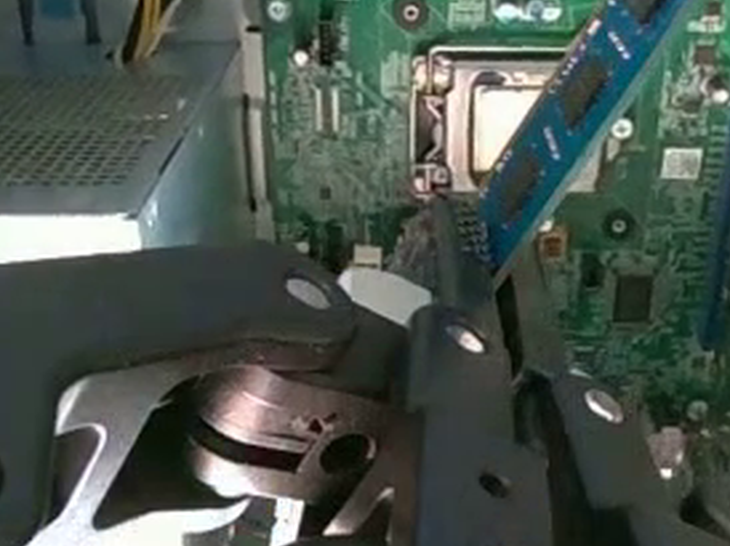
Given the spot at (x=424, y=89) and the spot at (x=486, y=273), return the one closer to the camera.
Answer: spot at (x=486, y=273)
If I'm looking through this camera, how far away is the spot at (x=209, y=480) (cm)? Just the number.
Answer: 12.2
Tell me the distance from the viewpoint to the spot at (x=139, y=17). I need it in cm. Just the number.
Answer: 33.9
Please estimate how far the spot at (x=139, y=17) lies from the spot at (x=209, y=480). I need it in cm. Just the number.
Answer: 24.6
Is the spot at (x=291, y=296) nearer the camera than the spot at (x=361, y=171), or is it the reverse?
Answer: spot at (x=291, y=296)
